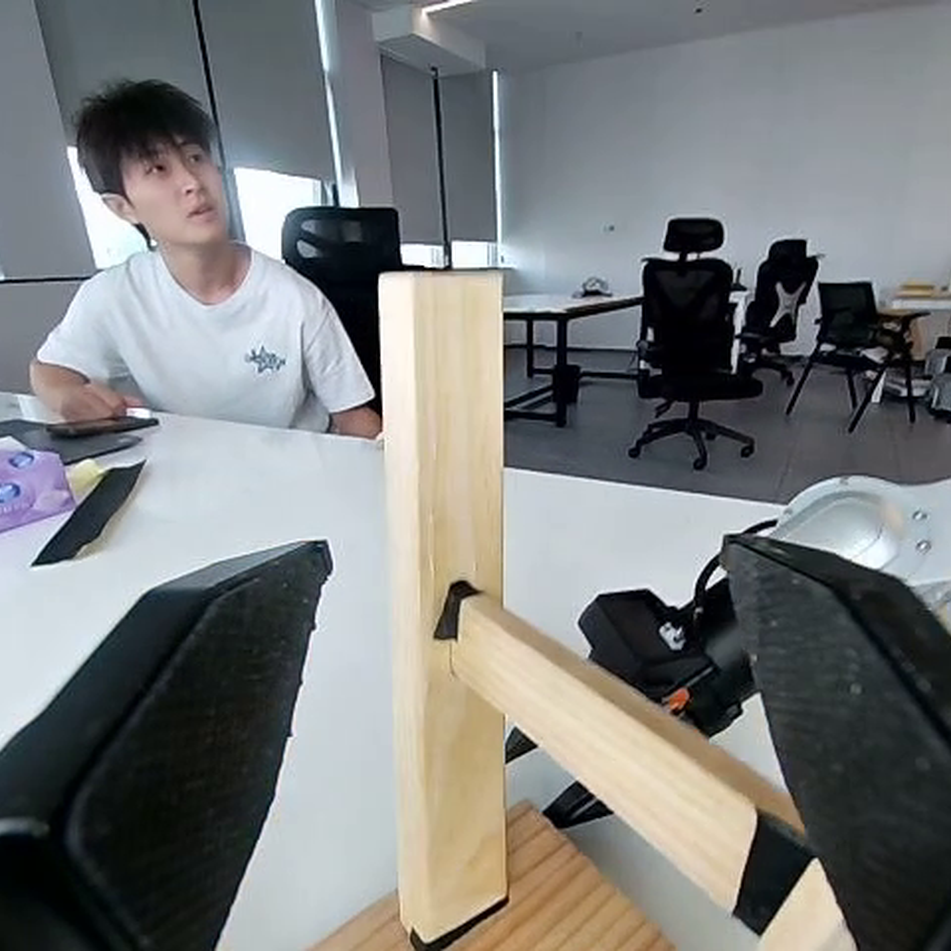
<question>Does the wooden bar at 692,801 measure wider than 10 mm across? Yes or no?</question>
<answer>Yes.</answer>
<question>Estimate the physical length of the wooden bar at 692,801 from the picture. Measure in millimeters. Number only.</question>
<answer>93</answer>
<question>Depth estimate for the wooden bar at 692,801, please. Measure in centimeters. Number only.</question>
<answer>13.9</answer>
